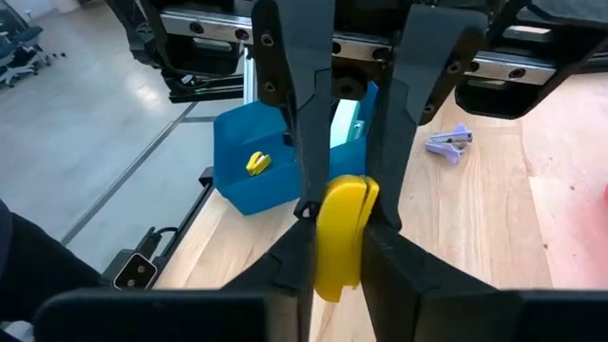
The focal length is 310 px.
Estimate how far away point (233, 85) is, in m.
0.691
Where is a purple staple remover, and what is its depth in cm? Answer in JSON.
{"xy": [446, 143], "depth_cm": 39.5}
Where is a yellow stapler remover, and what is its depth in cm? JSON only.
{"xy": [351, 195], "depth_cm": 9.4}
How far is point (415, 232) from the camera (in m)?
0.340
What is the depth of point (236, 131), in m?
0.524
